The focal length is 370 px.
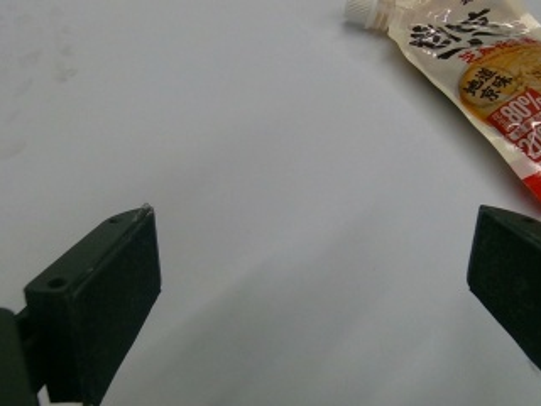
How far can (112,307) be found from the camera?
2.88 inches

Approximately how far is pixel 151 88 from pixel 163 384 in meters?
0.148

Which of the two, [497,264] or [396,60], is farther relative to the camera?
[396,60]

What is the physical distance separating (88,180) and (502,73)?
19.9 centimetres

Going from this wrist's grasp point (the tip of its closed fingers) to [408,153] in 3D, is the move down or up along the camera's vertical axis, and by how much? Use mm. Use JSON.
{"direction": "up", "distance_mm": 31}

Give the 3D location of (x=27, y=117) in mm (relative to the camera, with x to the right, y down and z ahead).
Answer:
(-126, -45, 191)

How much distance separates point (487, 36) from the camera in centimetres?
19.5

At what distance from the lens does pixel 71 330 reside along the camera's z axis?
62mm

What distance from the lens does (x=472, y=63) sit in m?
0.178

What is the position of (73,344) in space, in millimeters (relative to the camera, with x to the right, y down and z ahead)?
(-34, 24, 62)

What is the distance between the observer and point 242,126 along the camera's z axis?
0.182 m

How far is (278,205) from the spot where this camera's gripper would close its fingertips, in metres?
0.045

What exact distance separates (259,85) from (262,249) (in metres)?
0.097

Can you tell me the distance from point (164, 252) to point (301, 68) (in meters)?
0.125

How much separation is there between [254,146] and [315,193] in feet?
0.127

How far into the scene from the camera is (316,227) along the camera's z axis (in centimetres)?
15.1

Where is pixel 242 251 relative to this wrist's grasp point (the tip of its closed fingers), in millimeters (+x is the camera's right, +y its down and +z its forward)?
(-22, 12, 33)

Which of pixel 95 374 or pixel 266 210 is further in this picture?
pixel 266 210

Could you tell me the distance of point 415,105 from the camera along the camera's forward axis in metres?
0.185

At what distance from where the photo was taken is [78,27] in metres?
0.233

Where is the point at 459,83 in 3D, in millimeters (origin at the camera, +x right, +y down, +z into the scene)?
(91, -58, 176)

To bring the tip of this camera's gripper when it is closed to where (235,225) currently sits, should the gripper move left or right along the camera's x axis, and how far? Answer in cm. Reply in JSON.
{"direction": "left", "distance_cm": 2.5}

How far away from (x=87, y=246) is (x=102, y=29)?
0.675 feet

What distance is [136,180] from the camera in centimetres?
16.7

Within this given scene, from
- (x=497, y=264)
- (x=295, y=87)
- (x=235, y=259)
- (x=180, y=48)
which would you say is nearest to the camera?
(x=497, y=264)

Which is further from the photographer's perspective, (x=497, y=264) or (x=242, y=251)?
(x=242, y=251)

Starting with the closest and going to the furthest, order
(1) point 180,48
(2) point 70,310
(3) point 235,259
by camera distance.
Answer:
(2) point 70,310 < (3) point 235,259 < (1) point 180,48
